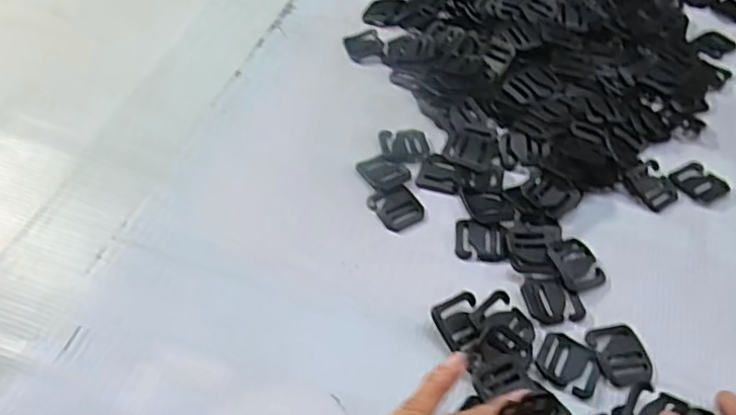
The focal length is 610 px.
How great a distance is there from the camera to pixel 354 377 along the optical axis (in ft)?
1.117

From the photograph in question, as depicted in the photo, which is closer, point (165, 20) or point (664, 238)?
point (664, 238)

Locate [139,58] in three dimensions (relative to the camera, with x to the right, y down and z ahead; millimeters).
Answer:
(-198, -129, 527)

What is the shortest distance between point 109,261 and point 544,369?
273 millimetres

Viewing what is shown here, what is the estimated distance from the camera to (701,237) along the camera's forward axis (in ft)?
1.329

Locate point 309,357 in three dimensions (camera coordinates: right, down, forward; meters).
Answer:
(-0.033, 0.085, 0.347)

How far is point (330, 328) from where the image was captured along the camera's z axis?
360 mm

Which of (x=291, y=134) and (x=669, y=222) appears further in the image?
(x=291, y=134)

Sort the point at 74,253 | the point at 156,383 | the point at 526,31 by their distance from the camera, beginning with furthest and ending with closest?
1. the point at 526,31
2. the point at 74,253
3. the point at 156,383

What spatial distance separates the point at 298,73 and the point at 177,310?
233 millimetres

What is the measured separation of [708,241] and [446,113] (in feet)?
0.658

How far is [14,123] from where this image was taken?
0.474 metres

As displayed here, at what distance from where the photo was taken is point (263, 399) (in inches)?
13.01

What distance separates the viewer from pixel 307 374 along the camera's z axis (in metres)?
0.341

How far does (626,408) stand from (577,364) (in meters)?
0.033

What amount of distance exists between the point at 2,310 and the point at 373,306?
221 millimetres

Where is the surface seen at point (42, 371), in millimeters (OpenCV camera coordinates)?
(-180, 91, 337)

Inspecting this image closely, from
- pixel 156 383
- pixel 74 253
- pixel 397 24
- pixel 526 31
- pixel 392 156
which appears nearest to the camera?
pixel 156 383

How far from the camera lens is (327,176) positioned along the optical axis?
0.432 m

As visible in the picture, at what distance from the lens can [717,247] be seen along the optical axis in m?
0.400

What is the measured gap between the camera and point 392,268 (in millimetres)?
386

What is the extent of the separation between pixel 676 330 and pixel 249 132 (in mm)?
320

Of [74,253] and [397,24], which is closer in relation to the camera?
[74,253]
